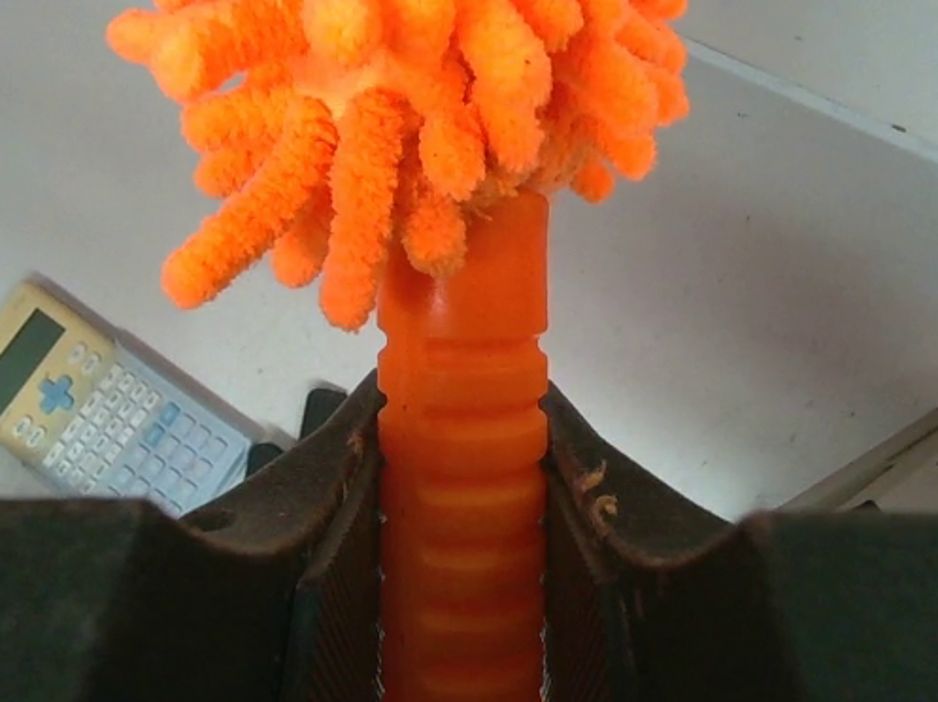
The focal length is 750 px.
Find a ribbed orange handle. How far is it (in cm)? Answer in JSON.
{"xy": [463, 370], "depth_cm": 10.3}
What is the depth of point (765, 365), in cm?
39.8
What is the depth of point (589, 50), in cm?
9.1
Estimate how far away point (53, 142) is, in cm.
44.2
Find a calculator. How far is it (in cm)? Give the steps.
Position in the image: (72, 397)
Endpoints: (53, 483), (150, 351)
Size in pixels = √((150 - 53)² + (483 - 351)²) = 164 px
Physical size ≈ 8.2 cm
Distance from the camera = focal length × physical size / size in pixels = 750 × 8.2 / 164 = 37.5 cm
